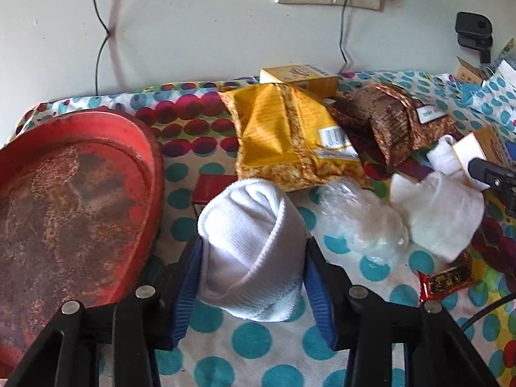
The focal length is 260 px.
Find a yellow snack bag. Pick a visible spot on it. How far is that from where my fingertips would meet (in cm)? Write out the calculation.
Where the fingertips would meet: at (250, 239), depth ≈ 13.1 cm
Yellow snack bag: at (292, 144), depth ≈ 22.6 cm
Forward = object depth − fingertip depth = 22.6 − 13.1 = 9.5 cm
Right of the fingertips ≈ 3.6 cm
Down from the fingertips ≈ -5.9 cm
Total distance = √(forward² + right² + down²) = √(9.5² + 3.6² + (-5.9)²) = 11.7 cm
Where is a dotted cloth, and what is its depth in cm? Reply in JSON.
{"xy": [235, 374], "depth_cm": 12.2}
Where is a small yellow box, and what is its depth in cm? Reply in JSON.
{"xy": [306, 77], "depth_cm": 29.1}
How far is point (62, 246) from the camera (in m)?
0.185
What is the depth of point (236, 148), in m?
0.269
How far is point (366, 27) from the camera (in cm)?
34.8
